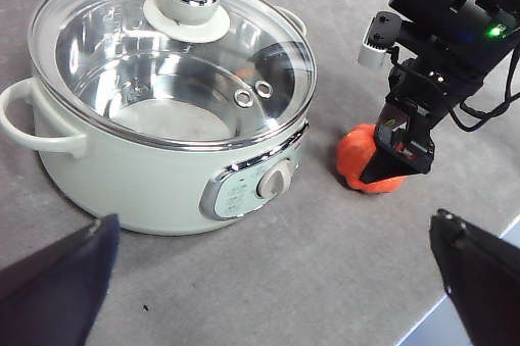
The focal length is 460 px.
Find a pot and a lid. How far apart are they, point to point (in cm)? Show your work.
Pot: at (169, 91), depth ≈ 52.3 cm
Lid: at (193, 79), depth ≈ 51.3 cm
Offset across the image ≈ 3.2 cm
Depth offset = 52.3 − 51.3 = 1.0 cm
Distance = √(offset across the image² + depth offset²) = √(3.2² + 1.0²) = 3.4 cm
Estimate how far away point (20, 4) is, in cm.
60.2
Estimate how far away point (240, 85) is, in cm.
49.0
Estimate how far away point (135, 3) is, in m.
0.449
